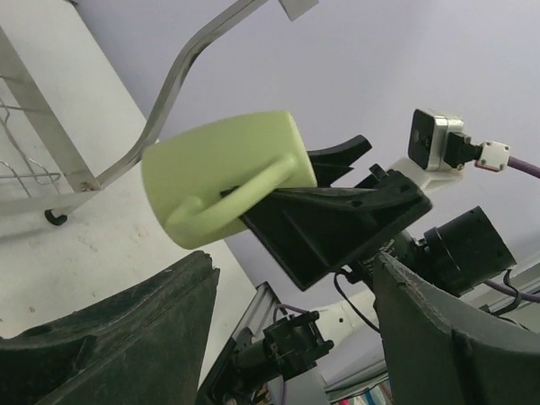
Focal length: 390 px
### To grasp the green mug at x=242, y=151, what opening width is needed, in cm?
About 10.0 cm.

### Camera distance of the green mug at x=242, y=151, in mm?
Looks like 240 mm.

